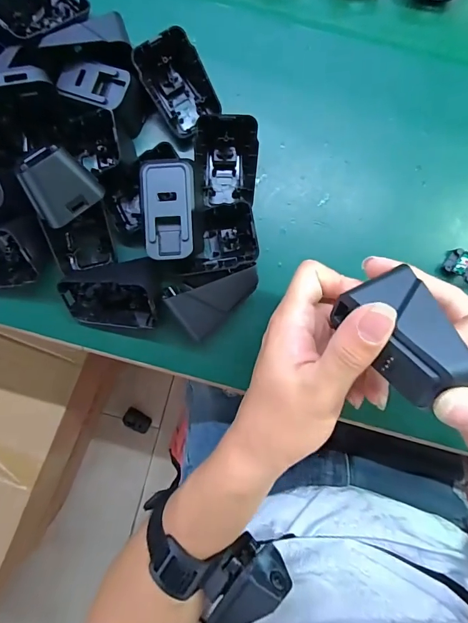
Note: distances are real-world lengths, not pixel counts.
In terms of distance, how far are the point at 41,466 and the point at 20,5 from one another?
605 mm

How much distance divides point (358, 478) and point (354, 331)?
10.40 inches

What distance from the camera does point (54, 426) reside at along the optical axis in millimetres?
613

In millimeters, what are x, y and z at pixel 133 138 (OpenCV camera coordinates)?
(-80, -138, 285)

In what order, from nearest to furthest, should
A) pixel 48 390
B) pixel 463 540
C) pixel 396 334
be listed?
pixel 396 334 < pixel 463 540 < pixel 48 390

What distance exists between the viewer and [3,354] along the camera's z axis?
0.601m

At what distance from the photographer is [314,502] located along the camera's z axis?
392 millimetres

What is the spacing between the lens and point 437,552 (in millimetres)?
387

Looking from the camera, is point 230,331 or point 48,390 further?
point 48,390

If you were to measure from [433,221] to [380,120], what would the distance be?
0.307 ft

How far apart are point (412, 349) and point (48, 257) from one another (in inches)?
9.34

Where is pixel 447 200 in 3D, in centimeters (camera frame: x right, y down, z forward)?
(17.2, -9.2, 31.0)

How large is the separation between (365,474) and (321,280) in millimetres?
252

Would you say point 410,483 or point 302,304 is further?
point 410,483

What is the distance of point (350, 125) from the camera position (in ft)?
0.992

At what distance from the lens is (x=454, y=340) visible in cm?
18.2

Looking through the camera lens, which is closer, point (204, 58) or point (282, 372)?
point (282, 372)

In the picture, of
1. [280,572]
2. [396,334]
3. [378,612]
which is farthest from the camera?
[378,612]

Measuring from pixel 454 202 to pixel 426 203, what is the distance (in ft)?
0.079

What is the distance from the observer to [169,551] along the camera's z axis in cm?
27.1

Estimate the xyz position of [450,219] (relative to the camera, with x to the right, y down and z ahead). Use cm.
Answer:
(17.3, -7.6, 30.9)

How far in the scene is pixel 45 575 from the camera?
1107 millimetres

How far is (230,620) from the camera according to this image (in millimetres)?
295
